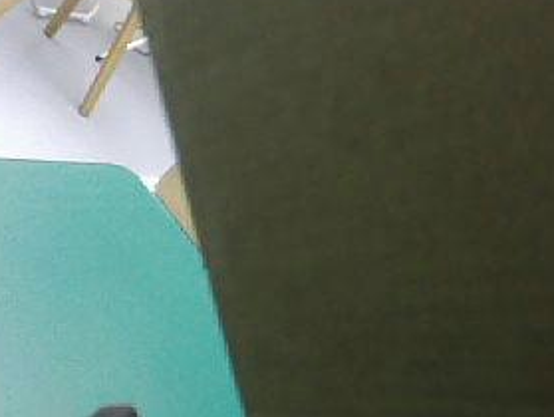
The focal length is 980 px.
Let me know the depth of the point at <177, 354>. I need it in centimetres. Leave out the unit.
82.2
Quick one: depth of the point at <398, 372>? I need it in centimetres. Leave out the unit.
13.9
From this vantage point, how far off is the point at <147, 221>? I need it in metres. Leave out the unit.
0.962
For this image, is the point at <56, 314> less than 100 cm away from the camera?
Yes
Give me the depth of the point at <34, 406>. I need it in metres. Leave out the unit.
0.648
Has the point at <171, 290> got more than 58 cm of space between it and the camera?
Yes
